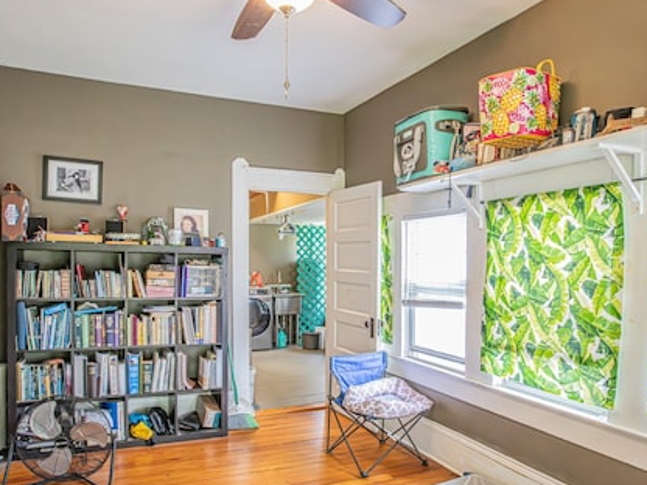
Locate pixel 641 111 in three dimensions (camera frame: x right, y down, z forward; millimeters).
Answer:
(1263, -523, 2013)

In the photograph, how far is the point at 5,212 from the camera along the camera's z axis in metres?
3.62

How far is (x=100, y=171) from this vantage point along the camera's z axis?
4081mm

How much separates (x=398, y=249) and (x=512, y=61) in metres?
1.59

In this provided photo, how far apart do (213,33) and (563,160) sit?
2.11 meters

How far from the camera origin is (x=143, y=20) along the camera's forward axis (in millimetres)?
2966

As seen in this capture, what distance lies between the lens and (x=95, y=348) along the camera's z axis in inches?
151

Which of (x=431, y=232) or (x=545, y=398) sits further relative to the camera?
(x=431, y=232)

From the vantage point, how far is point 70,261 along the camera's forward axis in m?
3.81

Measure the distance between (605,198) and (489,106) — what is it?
69cm

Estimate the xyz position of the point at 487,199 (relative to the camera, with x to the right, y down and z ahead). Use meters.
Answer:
(0.96, -0.25, 3.03)

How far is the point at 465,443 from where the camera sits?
322 cm

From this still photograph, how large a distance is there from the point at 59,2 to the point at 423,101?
2315 mm

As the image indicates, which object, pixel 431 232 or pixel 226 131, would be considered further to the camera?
pixel 226 131

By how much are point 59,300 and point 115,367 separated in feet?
2.01

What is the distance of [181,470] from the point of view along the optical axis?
11.4 ft

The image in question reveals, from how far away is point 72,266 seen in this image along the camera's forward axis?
3761 millimetres

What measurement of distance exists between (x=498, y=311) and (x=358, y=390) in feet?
3.63

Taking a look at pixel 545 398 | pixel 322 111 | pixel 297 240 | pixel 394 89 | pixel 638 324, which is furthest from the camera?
pixel 297 240

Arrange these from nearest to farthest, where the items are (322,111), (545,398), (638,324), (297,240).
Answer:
(638,324)
(545,398)
(322,111)
(297,240)

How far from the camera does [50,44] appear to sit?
3354 millimetres

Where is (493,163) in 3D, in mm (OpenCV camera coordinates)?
(866, -401, 2615)

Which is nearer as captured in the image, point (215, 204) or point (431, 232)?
point (431, 232)
